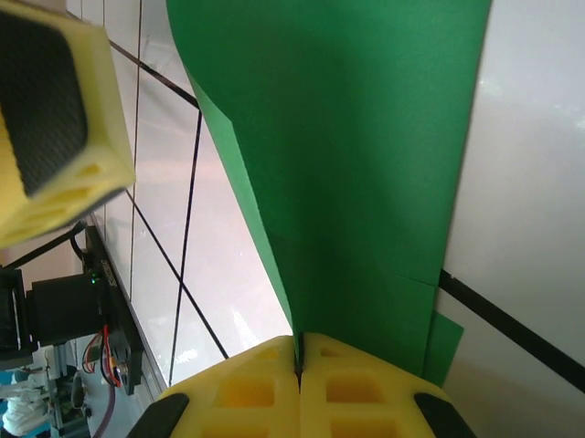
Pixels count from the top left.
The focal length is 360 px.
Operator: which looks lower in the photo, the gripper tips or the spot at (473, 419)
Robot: The spot at (473, 419) is lower in the photo.
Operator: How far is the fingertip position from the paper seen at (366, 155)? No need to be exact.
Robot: The gap is 0.05 m.
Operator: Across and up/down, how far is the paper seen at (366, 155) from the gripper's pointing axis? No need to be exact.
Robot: Shift 0.02 m right and 0.05 m up.
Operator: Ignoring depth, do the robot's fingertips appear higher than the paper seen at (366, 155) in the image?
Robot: No.
